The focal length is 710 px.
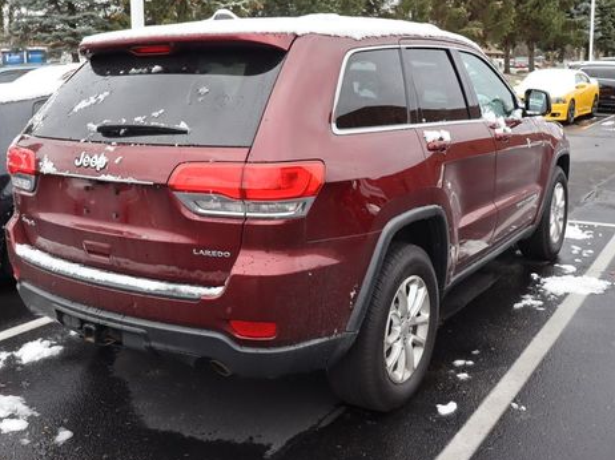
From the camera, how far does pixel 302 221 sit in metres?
2.84

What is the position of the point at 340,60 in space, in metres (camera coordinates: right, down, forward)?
(0.15, -0.76, 3.18)

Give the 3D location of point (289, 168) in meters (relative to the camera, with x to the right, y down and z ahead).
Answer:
(-0.07, -0.24, 2.78)

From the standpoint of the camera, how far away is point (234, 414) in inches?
140

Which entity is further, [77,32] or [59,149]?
[77,32]

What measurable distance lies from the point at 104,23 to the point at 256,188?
2552cm

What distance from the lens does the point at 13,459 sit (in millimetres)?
3138

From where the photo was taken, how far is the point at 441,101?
4043 mm

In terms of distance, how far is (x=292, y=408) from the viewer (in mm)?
3616

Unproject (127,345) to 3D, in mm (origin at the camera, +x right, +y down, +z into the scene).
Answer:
(-786, 501, 3100)

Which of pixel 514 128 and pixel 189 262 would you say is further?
pixel 514 128

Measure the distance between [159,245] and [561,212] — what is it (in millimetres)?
4498

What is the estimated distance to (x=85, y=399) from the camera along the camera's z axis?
3.69m

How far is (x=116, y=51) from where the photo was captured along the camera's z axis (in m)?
3.42

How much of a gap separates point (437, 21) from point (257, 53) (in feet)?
127

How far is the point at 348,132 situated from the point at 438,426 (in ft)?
4.84

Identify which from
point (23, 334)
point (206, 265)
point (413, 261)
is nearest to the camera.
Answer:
point (206, 265)

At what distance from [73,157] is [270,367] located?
4.24ft

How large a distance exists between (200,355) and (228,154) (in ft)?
2.72

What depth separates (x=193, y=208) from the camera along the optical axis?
2.83 meters

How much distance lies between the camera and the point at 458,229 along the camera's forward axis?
4.01m

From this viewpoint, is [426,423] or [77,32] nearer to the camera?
[426,423]

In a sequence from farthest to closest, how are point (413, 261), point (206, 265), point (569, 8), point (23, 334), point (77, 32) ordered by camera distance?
1. point (569, 8)
2. point (77, 32)
3. point (23, 334)
4. point (413, 261)
5. point (206, 265)
